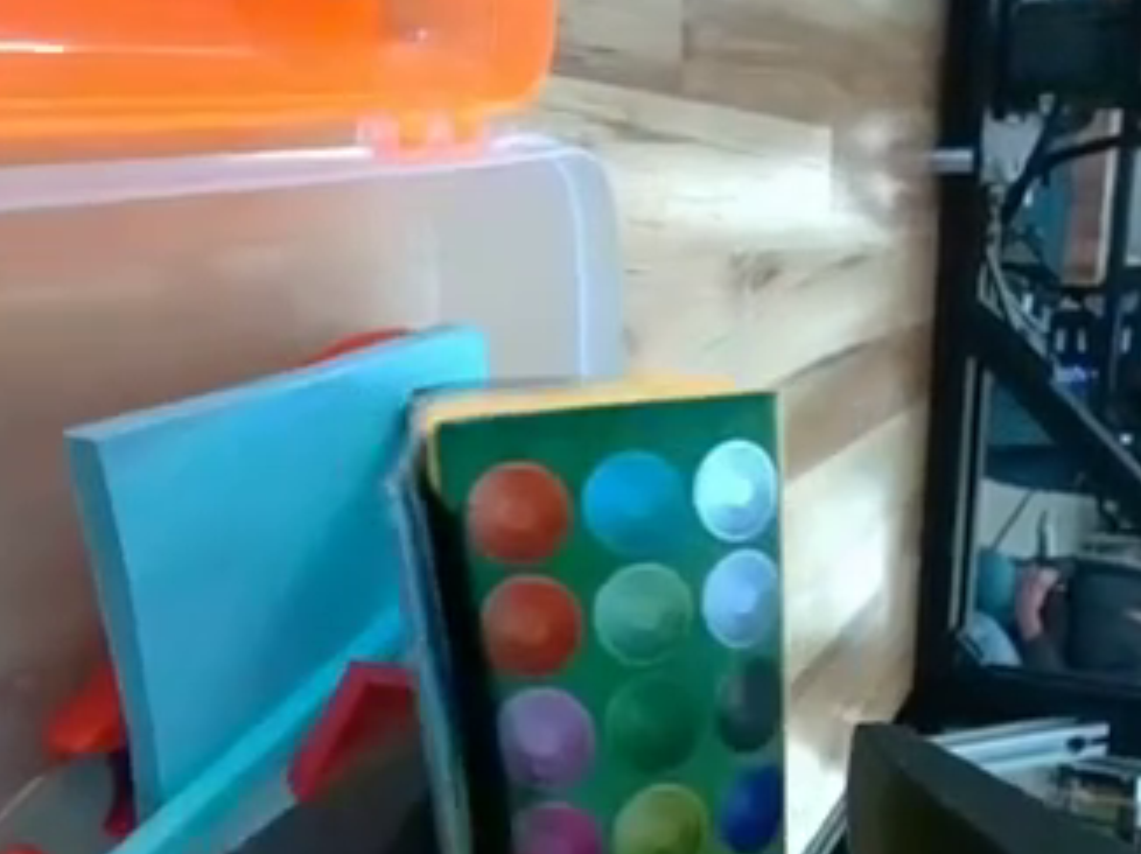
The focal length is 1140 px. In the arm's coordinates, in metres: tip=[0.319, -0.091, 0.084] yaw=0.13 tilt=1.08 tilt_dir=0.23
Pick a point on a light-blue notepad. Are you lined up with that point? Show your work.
Light-blue notepad: at (253, 572)
Going straight down, the gripper lands at: (123, 659)
Offset right in the picture: about 0.020 m
Offset up in the picture: about 0.007 m
Picture right, in the arm's axes = (cos(yaw), sin(yaw)) = (cos(0.13), sin(0.13)) = (0.992, 0.130)
Picture up, in the arm's axes = (-sin(yaw), cos(yaw)) = (-0.130, 0.992)
Move = offset right * picture right + offset up * picture up = 0.020 * (0.992, 0.130) + 0.007 * (-0.130, 0.992) = (0.019, 0.010) m
Target = tip + move = (0.319, -0.091) + (0.019, 0.010) = (0.338, -0.081) m
Length of the move = sqrt(0.019^2 + 0.010^2) = 0.021 m
Lined up (within 0.02 m)? 0.021 >= 0.02, so no
